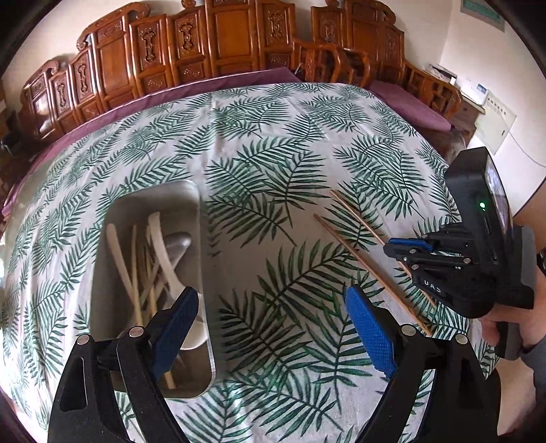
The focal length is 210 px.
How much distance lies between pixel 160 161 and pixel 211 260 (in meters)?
0.222

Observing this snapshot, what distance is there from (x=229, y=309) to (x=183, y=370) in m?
0.080

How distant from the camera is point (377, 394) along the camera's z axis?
14.2 cm

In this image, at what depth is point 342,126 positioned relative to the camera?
375 mm

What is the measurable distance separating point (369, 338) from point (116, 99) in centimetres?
145.9

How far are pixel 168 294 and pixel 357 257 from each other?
0.205m

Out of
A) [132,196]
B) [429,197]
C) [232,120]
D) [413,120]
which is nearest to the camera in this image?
[132,196]

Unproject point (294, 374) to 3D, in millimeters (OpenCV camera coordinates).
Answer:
(20, 130, 160)

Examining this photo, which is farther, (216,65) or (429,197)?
(216,65)

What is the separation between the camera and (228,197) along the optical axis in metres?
0.267

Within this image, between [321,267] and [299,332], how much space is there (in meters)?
0.073

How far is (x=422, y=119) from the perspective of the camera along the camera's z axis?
0.700 m

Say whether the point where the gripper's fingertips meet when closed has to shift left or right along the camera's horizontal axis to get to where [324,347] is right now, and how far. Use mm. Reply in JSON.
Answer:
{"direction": "right", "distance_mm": 49}

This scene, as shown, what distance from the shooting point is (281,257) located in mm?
224

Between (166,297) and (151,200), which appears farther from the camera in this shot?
(151,200)

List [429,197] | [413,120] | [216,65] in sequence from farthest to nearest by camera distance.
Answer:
[216,65], [413,120], [429,197]

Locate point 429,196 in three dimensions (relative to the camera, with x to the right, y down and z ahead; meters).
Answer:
(0.270, -0.062, 0.283)

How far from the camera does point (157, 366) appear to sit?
0.204 feet

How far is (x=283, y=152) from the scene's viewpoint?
1.045 ft

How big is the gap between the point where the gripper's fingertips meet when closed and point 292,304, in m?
0.078

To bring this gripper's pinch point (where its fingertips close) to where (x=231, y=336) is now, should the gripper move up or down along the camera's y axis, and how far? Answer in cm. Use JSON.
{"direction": "down", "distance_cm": 6.4}

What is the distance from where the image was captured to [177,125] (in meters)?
0.379

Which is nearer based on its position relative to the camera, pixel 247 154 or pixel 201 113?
pixel 247 154

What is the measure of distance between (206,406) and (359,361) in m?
0.153

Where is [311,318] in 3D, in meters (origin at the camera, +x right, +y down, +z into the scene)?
(0.037, 0.084, 0.189)

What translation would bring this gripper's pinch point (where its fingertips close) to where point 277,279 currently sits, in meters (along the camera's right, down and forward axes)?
(0.006, 0.014, 0.080)

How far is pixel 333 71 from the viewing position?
2.027 ft
